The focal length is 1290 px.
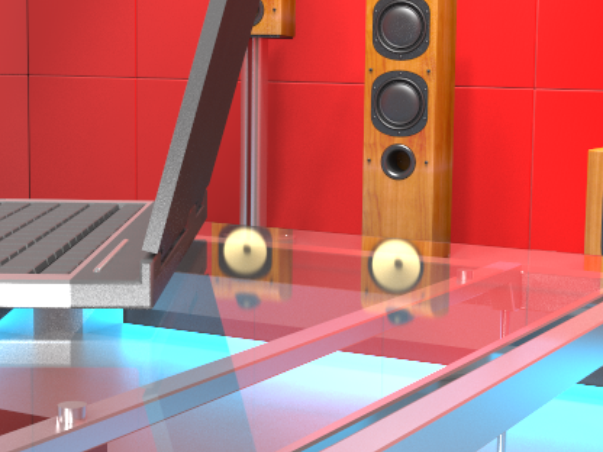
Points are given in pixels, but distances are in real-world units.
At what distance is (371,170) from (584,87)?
0.75 meters

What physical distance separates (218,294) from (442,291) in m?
0.12

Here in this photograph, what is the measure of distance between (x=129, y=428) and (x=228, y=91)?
1.38ft

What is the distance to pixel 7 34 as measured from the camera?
4.78 metres

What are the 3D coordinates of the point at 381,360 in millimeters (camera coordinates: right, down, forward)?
(32, 54, 513)

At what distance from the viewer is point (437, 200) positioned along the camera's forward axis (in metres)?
3.57

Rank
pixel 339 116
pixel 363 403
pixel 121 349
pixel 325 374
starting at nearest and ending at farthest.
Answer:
pixel 363 403 < pixel 325 374 < pixel 121 349 < pixel 339 116

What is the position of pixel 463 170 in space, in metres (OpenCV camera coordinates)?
(0.51, -0.18, 4.04)

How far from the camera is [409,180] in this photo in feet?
11.6

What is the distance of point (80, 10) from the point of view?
186 inches

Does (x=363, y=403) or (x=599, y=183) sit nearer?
(x=363, y=403)

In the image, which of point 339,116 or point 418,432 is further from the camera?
point 339,116

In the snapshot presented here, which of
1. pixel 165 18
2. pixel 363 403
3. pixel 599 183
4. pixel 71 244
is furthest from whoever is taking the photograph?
pixel 165 18

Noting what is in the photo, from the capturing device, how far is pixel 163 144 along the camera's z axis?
4610mm

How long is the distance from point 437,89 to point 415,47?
5.1 inches

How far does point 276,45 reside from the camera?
14.2 feet

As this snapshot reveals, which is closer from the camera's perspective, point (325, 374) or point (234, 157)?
point (325, 374)

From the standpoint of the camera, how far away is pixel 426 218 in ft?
11.6

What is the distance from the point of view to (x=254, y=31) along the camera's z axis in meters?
3.74

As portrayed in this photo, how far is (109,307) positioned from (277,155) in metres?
3.81

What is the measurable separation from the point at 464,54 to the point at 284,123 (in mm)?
693

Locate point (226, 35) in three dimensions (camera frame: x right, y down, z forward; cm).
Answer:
(-4, -9, 63)

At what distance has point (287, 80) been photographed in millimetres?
4327
